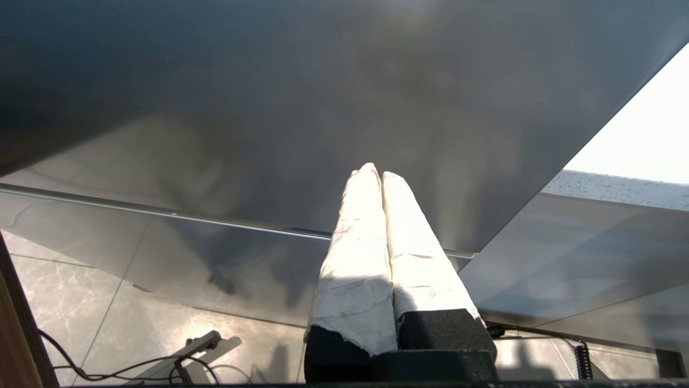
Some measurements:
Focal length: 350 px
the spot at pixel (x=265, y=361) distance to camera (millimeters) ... 919
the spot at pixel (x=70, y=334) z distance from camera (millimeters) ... 936
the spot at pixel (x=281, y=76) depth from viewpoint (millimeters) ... 191
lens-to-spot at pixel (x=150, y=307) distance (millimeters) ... 959
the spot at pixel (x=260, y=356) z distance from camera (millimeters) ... 923
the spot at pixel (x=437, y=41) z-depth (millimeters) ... 159
